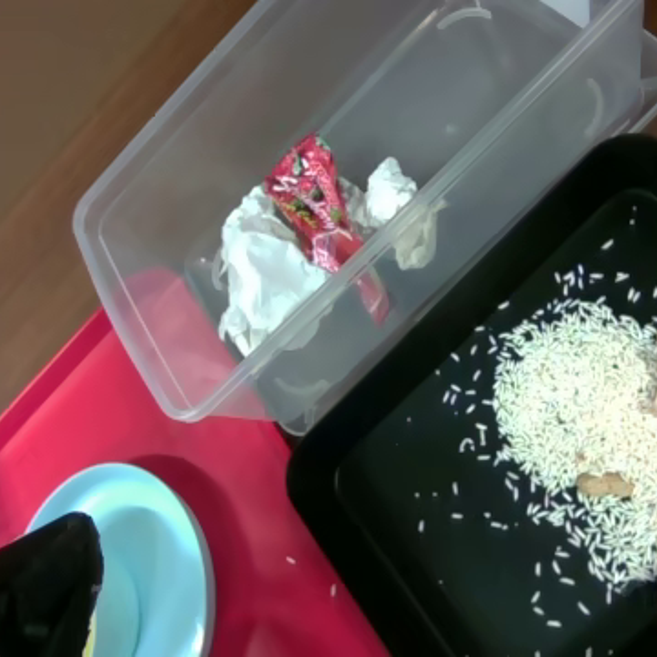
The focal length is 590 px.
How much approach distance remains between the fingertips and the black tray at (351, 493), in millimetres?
204 mm.
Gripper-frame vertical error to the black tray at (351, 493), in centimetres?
Down: 16.3 cm.
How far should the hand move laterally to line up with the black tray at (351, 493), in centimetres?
Left: 2.0 cm.
